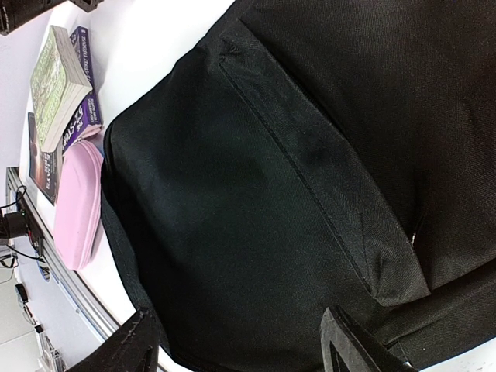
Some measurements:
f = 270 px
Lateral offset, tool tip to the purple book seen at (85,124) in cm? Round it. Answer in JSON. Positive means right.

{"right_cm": -22}

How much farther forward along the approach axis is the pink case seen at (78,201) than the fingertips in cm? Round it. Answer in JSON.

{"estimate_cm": 21}

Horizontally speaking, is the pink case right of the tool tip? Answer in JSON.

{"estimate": false}

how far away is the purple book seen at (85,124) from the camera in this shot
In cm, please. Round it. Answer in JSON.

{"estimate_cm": 32}

